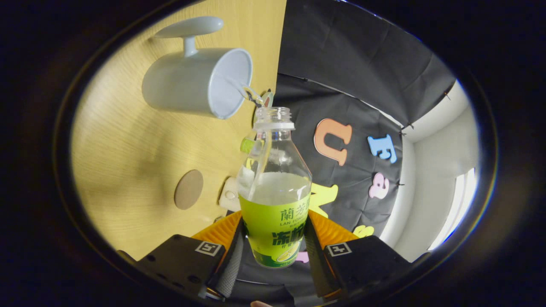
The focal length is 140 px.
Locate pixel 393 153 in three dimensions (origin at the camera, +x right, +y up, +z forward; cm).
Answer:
(109.6, 2.7, 93.7)

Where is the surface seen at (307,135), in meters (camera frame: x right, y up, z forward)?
(0.184, 0.145, 0.811)

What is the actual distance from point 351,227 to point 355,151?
66.7cm

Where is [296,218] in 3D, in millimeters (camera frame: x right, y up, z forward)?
(16, -56, 97)

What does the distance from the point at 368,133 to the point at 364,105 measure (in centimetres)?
28.2

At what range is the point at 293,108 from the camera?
0.809 meters

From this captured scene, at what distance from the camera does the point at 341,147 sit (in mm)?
845

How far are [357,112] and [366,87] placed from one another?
10.21 inches

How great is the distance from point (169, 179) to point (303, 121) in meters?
0.789

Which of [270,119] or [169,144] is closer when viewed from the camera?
[270,119]

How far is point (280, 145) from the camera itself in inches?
4.01

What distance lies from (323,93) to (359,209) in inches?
40.20

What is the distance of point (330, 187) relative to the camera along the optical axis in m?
0.808

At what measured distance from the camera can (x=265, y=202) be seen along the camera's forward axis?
0.090 metres

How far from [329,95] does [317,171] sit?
0.624 meters

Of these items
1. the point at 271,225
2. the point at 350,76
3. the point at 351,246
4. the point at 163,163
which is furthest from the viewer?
the point at 350,76

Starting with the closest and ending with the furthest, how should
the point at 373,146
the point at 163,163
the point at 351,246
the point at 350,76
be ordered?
the point at 351,246 → the point at 163,163 → the point at 350,76 → the point at 373,146

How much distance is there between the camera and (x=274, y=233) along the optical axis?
0.095 meters

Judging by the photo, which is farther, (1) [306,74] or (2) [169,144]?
(1) [306,74]

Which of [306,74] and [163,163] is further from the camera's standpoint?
[306,74]

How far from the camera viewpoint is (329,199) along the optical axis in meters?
0.801

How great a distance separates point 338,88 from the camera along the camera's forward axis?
84.3 centimetres

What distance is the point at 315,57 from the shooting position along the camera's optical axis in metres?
0.626
